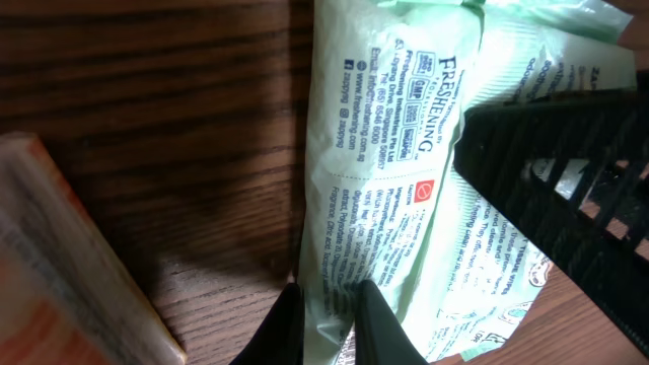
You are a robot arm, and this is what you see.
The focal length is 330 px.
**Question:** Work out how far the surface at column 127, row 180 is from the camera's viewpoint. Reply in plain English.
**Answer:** It's 7.2 cm away.

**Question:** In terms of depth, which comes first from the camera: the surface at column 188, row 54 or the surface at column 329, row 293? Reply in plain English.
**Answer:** The nearer one is the surface at column 188, row 54.

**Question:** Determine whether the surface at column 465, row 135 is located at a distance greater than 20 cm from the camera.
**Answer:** no

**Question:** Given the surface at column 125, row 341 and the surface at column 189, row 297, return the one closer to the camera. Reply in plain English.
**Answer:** The surface at column 125, row 341 is closer.

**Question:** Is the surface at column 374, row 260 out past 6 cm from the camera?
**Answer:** yes

